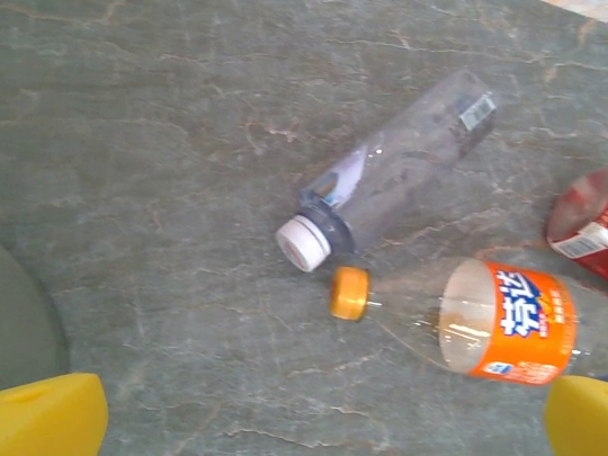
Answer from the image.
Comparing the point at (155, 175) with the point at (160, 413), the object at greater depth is the point at (155, 175).
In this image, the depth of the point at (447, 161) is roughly 28.9 centimeters.
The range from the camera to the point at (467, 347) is 23.8 centimeters.
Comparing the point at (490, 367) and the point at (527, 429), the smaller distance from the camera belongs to the point at (490, 367).
